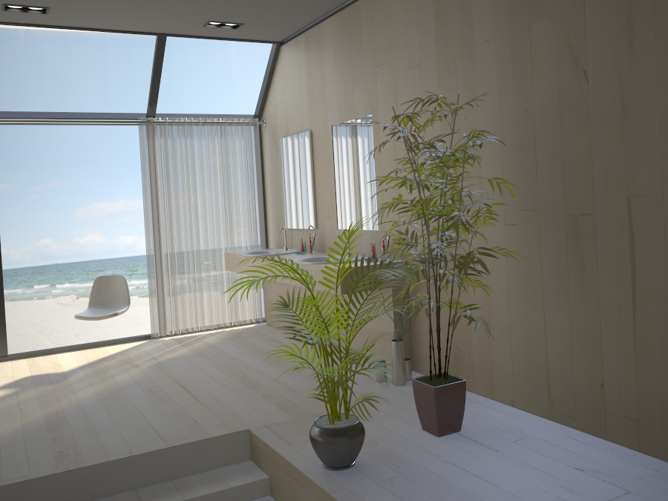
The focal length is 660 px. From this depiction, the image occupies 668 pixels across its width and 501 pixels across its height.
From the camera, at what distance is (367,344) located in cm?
492

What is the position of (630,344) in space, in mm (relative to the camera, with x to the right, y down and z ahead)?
(1358, 427, 3006)

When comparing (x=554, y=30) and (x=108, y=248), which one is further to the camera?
(x=108, y=248)

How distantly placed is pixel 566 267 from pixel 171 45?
14632 millimetres

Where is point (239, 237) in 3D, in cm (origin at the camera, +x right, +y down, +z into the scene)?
(-95, -13, 662)

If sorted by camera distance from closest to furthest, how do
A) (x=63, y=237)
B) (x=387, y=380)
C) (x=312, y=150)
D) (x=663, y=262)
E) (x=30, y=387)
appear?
(x=663, y=262) < (x=387, y=380) < (x=30, y=387) < (x=312, y=150) < (x=63, y=237)

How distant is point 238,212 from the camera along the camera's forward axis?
6.59 meters

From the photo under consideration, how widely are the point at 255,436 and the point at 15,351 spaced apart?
44.4 ft

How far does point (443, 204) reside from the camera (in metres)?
3.11

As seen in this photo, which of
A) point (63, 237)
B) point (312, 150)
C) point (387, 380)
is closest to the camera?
point (387, 380)

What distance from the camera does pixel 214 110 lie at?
16.3m

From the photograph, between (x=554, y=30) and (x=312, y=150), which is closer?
(x=554, y=30)

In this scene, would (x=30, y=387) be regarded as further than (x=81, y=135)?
No

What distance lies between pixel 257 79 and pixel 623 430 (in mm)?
14697

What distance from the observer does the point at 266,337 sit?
613 cm

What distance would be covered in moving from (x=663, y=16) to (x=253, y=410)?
9.84 feet

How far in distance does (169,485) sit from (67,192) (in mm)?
13457

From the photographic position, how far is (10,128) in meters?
14.9

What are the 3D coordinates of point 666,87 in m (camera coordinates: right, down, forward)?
(1.41, -0.68, 2.70)

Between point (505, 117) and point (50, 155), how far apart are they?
14.0 metres

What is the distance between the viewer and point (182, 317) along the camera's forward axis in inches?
253

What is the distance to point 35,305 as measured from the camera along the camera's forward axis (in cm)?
1536

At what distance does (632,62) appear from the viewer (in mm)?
2833
